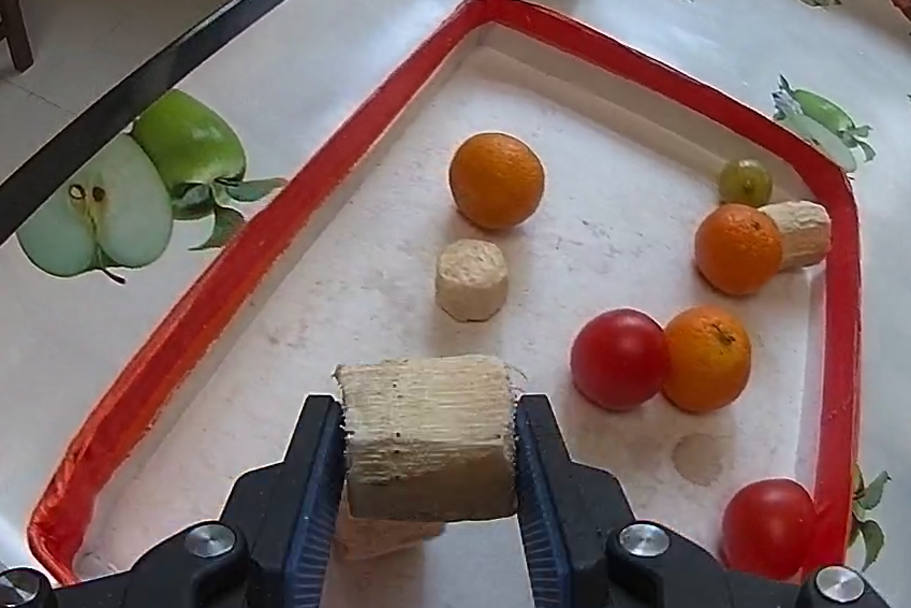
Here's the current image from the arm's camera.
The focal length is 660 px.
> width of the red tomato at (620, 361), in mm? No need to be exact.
About 31 mm.
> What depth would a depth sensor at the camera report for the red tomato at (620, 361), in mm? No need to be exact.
About 190 mm.
